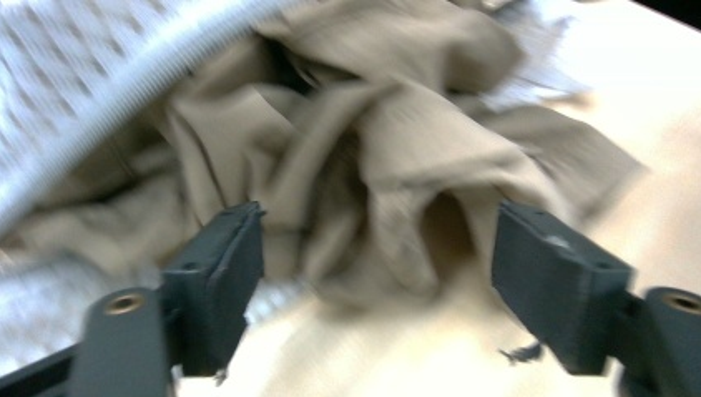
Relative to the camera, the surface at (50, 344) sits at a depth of 137 mm.
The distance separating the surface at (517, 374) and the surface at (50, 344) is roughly 185 mm.
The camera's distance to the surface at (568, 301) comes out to 66 mm.
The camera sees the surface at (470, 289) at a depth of 165 mm.
